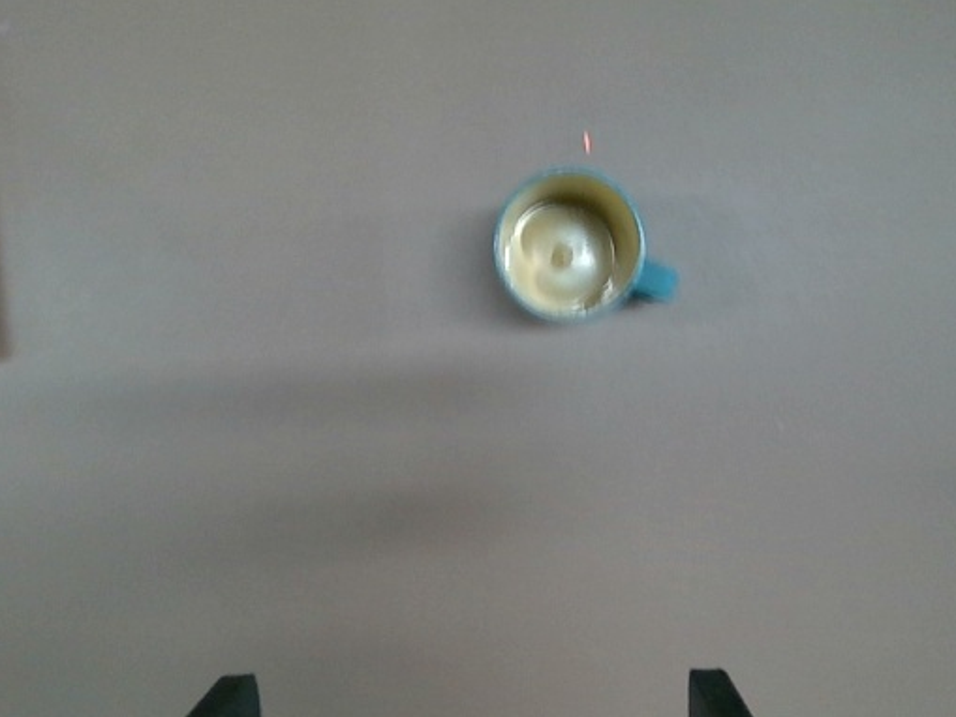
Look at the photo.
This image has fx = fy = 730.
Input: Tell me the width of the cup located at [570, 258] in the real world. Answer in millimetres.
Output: The cup located at [570, 258]: about 93 millimetres.
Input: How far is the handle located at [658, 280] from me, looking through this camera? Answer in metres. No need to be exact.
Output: The camera is 0.47 metres from the handle located at [658, 280].
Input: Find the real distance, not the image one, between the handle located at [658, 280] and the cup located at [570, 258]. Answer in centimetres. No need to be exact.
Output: That's roughly 6 centimetres.
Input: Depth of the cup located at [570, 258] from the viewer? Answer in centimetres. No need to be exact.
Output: 49 centimetres.
